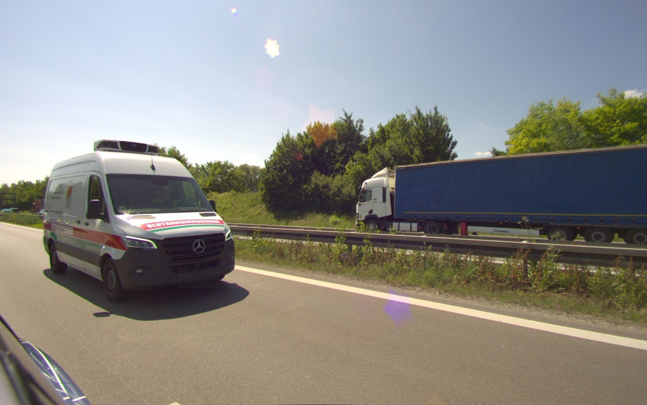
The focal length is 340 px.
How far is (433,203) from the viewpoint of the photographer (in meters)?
18.2

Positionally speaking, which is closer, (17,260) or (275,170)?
(17,260)

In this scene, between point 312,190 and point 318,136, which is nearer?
point 312,190

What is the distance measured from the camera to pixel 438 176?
18.1m

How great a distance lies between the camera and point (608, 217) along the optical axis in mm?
13560

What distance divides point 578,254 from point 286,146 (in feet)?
134

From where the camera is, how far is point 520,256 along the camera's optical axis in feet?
18.9

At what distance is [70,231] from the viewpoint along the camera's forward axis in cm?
685

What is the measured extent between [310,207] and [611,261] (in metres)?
35.6

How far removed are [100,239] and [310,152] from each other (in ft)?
130

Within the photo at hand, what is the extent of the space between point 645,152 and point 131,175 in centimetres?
1804

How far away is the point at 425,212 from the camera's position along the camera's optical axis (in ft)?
65.7

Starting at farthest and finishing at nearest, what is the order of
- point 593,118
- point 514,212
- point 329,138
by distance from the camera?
point 329,138, point 593,118, point 514,212

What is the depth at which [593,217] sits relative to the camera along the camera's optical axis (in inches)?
544

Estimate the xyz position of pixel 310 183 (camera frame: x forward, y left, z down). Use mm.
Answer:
(40594, 970, -2100)

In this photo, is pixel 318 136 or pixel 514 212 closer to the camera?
pixel 514 212

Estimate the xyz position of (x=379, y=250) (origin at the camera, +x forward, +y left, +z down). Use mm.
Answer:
(8327, -1505, 1193)

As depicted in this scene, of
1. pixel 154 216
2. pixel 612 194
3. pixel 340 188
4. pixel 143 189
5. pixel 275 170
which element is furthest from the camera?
pixel 275 170

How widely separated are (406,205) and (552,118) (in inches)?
660

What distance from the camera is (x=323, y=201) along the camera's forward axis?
129 feet

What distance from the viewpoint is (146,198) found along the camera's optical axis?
8558 mm

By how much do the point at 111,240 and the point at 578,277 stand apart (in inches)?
344

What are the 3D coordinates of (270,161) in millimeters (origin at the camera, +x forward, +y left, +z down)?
(46138, 6558, -5353)
